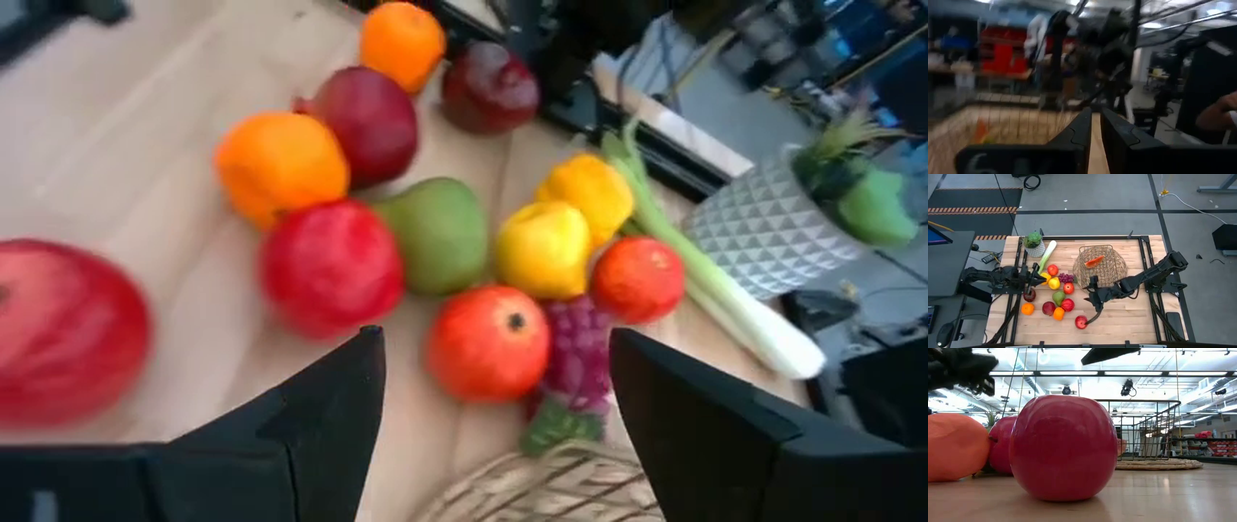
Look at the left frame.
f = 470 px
What side-to-side motion aligns the claw with the apple at (65, 334)?

16 cm left

What forward distance along the gripper's pointing direction separates the fingertips from the apple at (65, 334)?

about 6 cm

